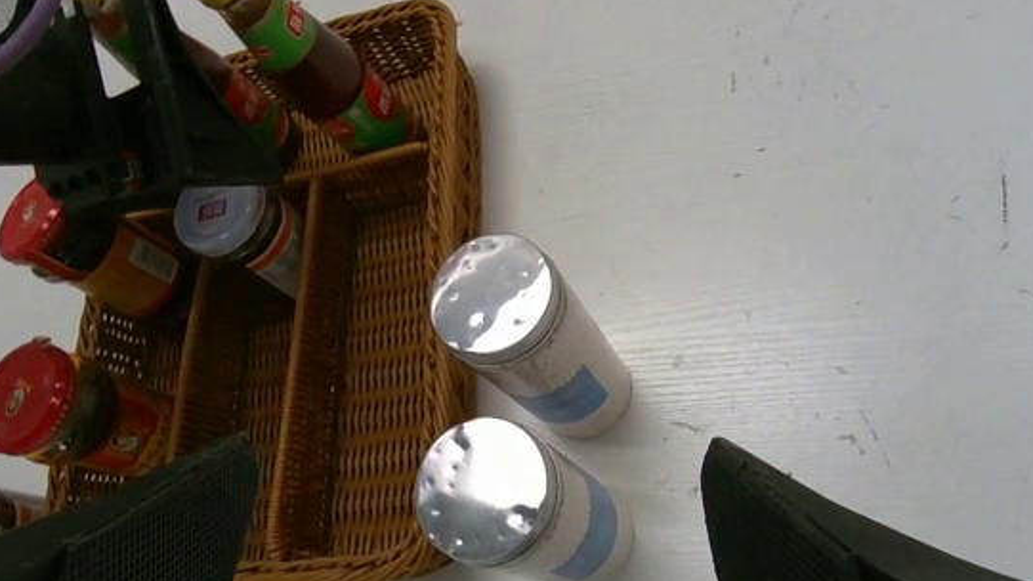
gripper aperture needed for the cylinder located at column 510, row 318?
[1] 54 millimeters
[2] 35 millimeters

1

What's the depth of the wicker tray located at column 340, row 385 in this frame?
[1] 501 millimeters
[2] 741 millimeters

1

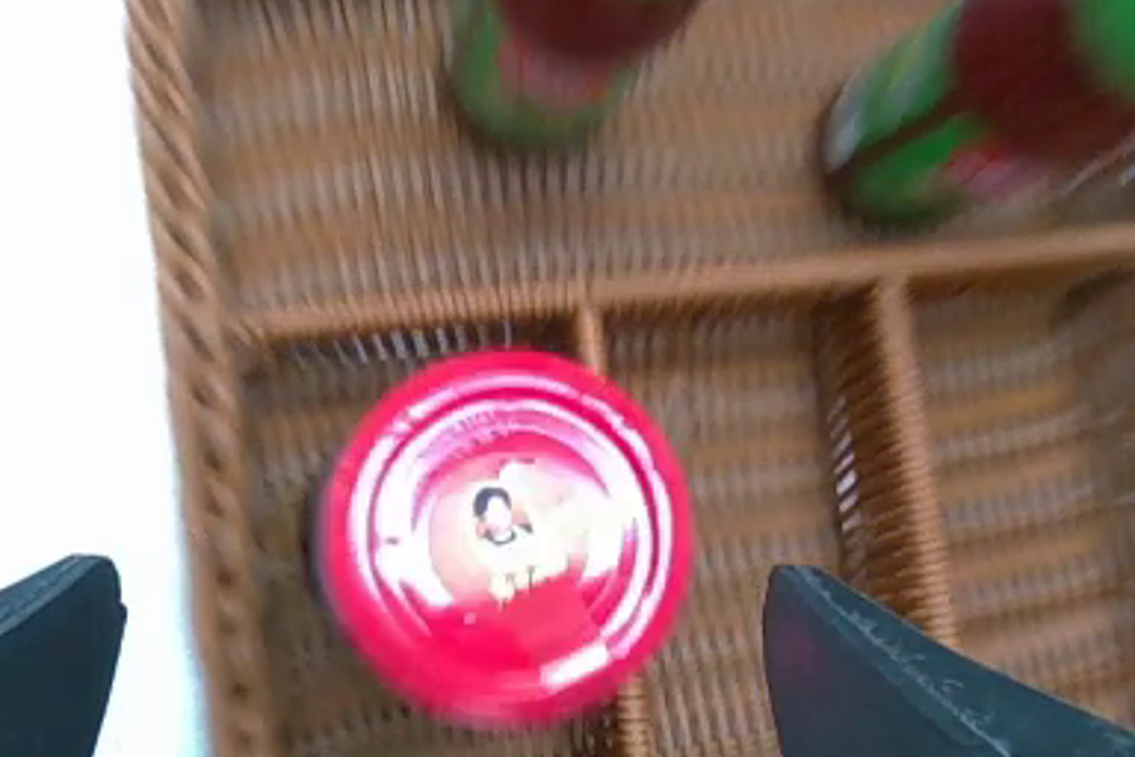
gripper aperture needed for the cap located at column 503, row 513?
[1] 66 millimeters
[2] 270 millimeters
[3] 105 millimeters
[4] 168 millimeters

1

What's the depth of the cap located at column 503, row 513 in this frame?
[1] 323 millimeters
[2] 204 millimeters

2

